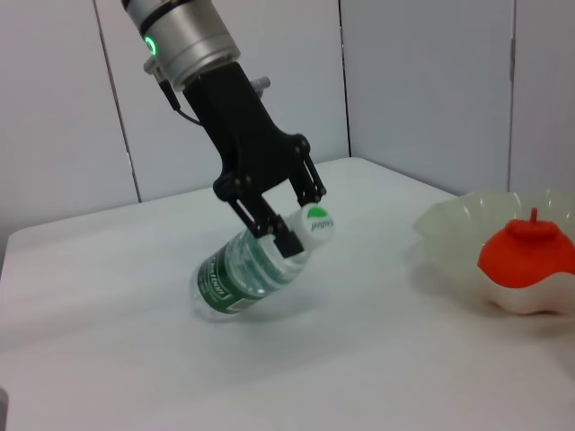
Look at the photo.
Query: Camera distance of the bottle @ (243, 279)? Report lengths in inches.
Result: I'd estimate 18.1 in.
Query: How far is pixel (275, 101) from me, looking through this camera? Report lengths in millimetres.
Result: That's 957 mm.
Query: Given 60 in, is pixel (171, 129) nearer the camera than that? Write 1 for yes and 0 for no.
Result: 1
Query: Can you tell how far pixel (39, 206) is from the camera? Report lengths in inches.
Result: Roughly 33.2 in.
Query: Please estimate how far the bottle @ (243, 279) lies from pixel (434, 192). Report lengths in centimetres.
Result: Looks like 43.7 cm.
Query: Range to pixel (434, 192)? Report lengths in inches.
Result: Around 31.8 in.
